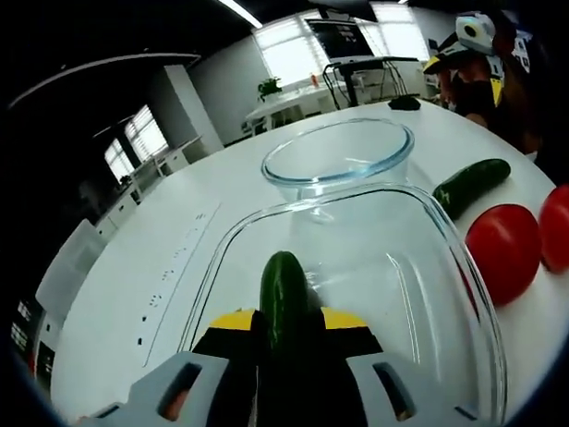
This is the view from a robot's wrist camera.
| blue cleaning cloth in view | NO |
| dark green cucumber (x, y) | (284,294) |
